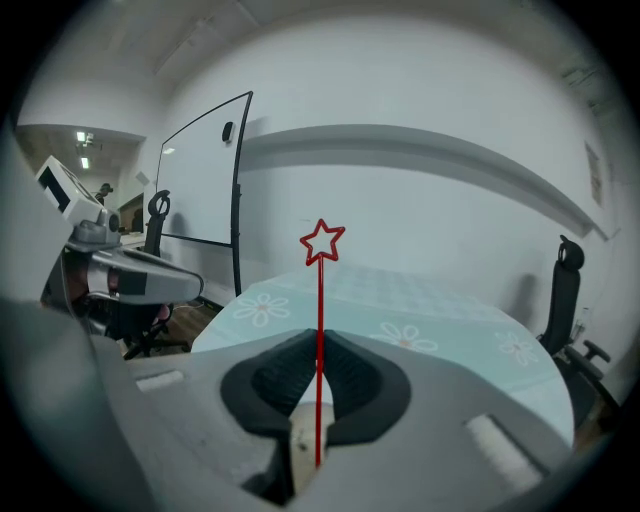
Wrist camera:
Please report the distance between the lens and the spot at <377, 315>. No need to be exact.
Estimated at 40 cm.

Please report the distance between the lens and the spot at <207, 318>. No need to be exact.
Estimated at 124 cm.

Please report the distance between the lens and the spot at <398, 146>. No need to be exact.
Estimated at 68 cm.

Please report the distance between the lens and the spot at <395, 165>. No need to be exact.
Estimated at 71 cm.

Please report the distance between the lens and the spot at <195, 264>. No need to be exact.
Estimated at 126 cm.

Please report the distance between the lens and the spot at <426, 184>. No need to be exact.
Estimated at 68 cm.

